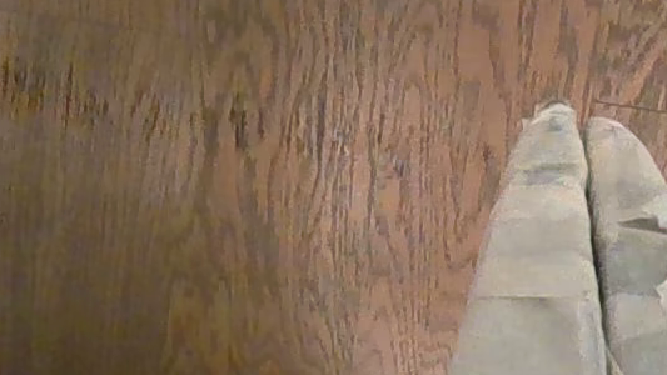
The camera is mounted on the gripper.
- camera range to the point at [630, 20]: 50.4 cm.
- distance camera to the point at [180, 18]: 56.0 cm.
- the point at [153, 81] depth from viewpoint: 57.1 cm.
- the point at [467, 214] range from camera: 54.7 cm.
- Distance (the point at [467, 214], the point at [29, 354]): 32.6 cm.
